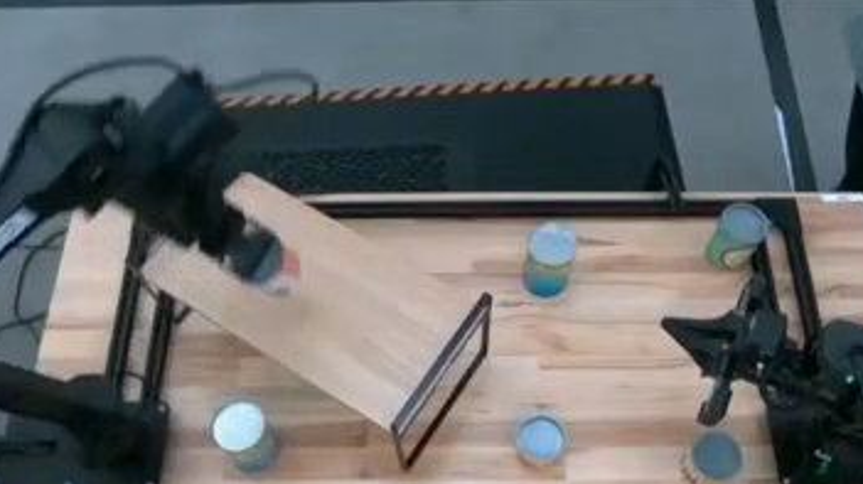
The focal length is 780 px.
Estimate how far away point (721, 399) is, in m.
0.846
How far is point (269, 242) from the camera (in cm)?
76.7
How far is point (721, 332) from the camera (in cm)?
90.4
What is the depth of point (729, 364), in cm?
87.7
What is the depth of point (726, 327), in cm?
88.9
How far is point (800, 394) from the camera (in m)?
0.867
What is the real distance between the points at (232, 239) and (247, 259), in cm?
2.7
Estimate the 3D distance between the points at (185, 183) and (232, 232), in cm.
6.3
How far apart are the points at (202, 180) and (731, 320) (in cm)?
59.0
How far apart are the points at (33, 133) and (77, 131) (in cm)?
4.3
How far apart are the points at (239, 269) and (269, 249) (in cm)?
3.6
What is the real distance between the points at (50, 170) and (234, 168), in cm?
19.1
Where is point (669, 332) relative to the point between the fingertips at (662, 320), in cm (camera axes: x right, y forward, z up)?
0.7, -0.6, -1.4
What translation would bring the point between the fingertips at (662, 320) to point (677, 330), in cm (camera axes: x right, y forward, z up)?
1.3, -1.4, -1.1
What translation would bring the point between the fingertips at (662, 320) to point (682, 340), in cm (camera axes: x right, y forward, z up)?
1.9, -1.4, -2.3
